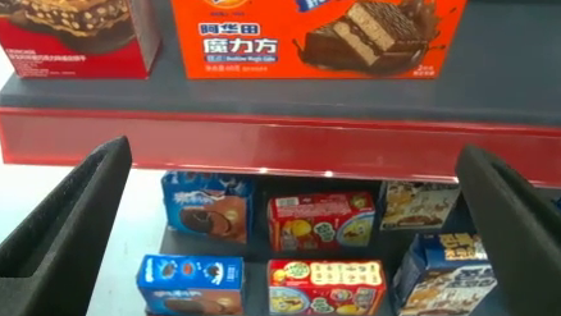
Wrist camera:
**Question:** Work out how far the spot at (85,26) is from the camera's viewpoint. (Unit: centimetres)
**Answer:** 23.0cm

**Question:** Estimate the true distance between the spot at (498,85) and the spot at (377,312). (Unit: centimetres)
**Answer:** 35.3cm

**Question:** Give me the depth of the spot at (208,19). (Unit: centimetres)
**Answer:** 24.3cm

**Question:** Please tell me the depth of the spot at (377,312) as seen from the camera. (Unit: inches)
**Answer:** 20.6in

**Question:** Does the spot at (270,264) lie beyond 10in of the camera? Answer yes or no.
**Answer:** yes

